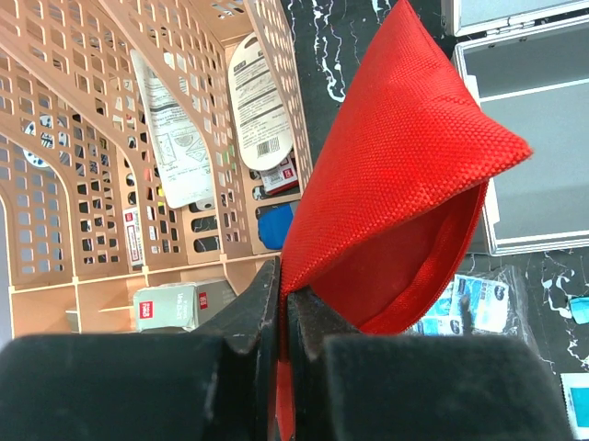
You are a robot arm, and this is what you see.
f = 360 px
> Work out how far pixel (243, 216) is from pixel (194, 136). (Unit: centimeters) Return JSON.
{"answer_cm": 10.6}
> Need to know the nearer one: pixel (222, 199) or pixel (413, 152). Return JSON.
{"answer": "pixel (413, 152)"}
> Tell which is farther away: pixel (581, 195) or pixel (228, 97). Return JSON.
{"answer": "pixel (228, 97)"}
